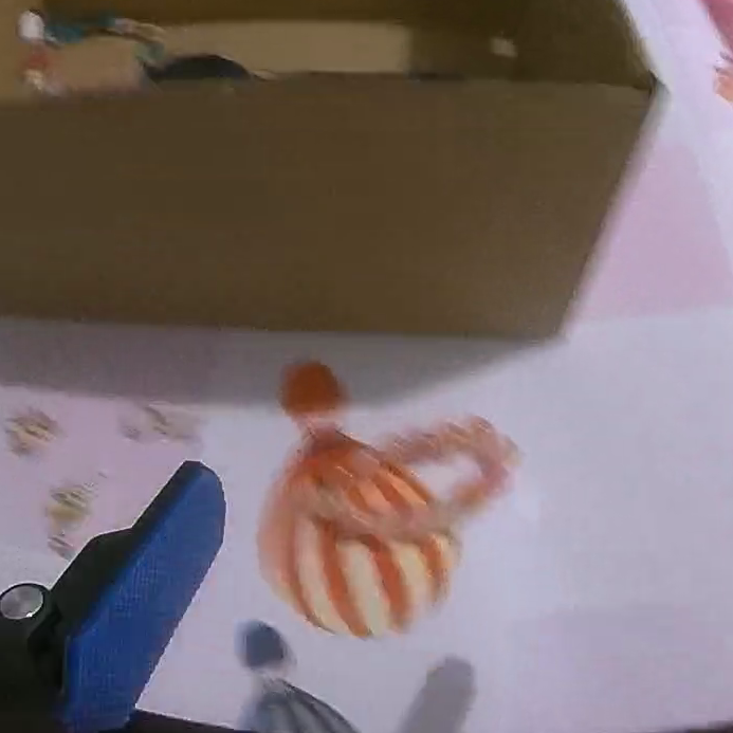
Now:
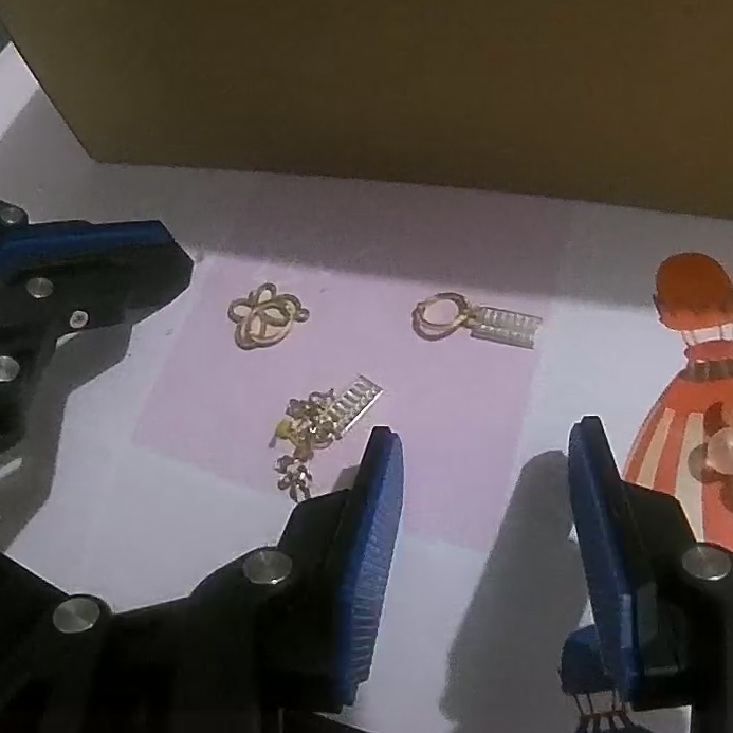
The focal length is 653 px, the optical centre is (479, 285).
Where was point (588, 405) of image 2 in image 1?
[239, 478]
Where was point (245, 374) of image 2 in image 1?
[19, 471]
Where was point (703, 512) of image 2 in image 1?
[318, 545]
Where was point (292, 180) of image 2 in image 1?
[37, 321]
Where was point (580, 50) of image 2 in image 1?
[201, 242]
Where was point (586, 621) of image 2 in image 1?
[252, 621]
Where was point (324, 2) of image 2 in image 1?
[38, 216]
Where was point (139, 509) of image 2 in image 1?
out of view
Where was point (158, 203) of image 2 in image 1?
out of view
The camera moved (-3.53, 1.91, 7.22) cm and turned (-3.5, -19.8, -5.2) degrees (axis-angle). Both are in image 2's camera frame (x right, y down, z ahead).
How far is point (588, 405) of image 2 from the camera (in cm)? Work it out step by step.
Match in image 1: (239, 478)
Lens distortion: too large to triangulate
Depth by eye ≈ 14.1 cm
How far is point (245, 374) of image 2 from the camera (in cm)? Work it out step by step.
Match in image 1: (19, 471)
Lens distortion: too large to triangulate
Depth by eye ≈ 15.5 cm
